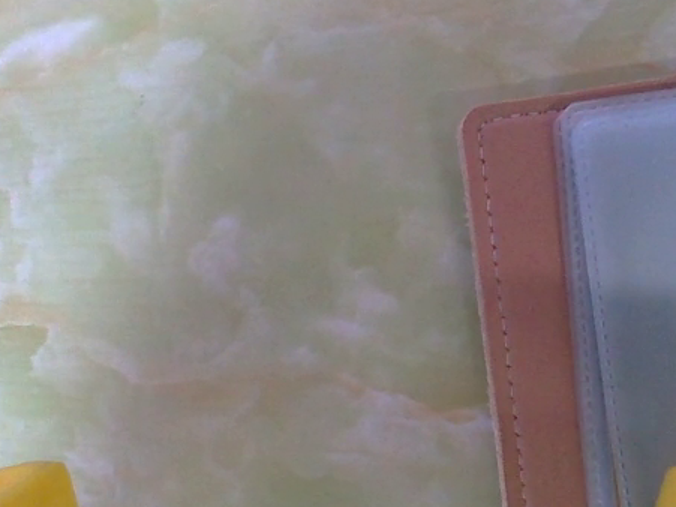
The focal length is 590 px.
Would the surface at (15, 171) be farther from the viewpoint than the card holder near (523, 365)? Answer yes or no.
yes
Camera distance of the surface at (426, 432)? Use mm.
around 107 mm
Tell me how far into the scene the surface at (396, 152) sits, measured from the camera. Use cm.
around 11.3 cm
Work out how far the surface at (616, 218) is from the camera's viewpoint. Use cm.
around 9.3 cm
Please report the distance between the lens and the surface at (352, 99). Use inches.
around 4.6 in
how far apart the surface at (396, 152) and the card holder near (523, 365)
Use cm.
around 4.6 cm
